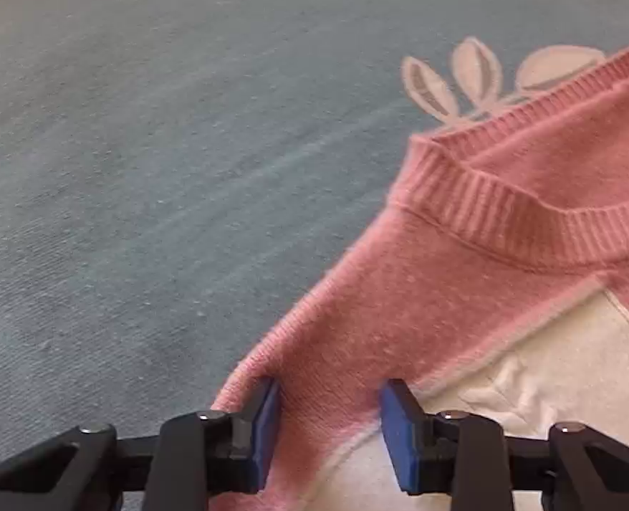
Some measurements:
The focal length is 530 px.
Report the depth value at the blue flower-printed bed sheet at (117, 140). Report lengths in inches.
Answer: Approximately 8 in.
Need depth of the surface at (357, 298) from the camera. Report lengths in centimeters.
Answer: Approximately 17 cm.
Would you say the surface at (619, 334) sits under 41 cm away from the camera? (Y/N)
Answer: Y.
